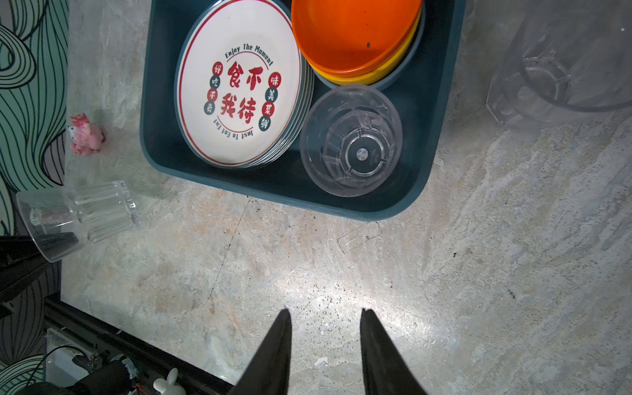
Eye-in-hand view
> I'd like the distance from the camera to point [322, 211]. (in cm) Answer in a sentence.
The z-distance from the camera to point [322, 211] is 20.6 centimeters.
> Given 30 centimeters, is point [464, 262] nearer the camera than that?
yes
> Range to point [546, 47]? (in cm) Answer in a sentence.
Point [546, 47] lies at roughly 20.7 centimeters from the camera.
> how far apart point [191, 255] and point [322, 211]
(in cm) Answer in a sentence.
distance from point [191, 255] to point [322, 211] is roughly 27.7 centimeters
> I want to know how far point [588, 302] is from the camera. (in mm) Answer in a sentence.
The camera is separated from point [588, 302] by 201 millimeters.
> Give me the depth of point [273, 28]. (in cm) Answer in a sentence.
The estimated depth of point [273, 28] from the camera is 25.9 centimeters.
